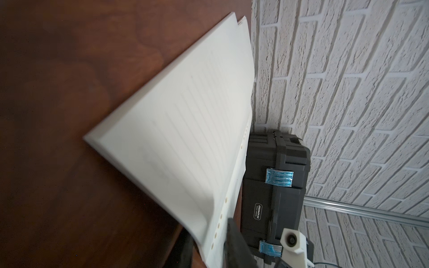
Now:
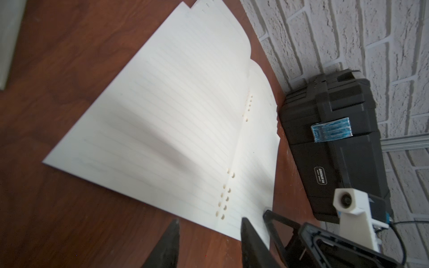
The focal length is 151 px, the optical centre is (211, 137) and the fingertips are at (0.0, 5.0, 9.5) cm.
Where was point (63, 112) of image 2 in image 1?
[139, 55]
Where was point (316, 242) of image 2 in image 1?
out of view
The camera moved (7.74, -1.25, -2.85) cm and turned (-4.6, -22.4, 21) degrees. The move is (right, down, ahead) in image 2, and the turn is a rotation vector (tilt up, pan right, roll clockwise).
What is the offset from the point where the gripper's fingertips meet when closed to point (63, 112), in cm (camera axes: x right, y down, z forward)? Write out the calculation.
Same point in image 1: (139, 55)
Lens distortion: small
Without the rotation = (139, 55) rotated by (4.6, 22.4, -21) degrees = (177, 70)
Disparity in x = 177 - 63 = 114 px
Pixels from centre = 177 - 211 = -34 px
Depth = (focal length × move right - pixels from centre × move ahead) / disparity = (151 × 7.74 - (-34) × (-2.85)) / 114 = (1168.74 - 96.9) / 114 = 1071.84 / 114 = 9.4 cm
Right of the camera = (x - centre x) × depth / focal length = (63 - 211) × 9.4 / 151 = -9.2 cm
Down from the camera = (y - centre y) × depth / focal length = (112 - 137) × 9.4 / 151 = -1.6 cm
From the fingertips = (right, down, depth) - fingertips = (-9.2, -1.6, 9.4) - (0.0, 5.0, 9.5) = (-9.2, -6.6, -0.1) cm
If I closed now, would that point be between the fingertips? no
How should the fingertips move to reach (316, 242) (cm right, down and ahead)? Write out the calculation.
Same point in image 1: out of view, so can't triangulate
Depth ≈ 16.3 cm
Right of the camera ≈ 11.5 cm
Down from the camera ≈ 10.7 cm
From the fingertips = (right, down, depth) - fingertips = (11.5, 10.7, 16.3) - (0.0, 5.0, 9.5) = (11.5, 5.7, 6.8) cm
If I closed now, would that point be between the fingertips? no
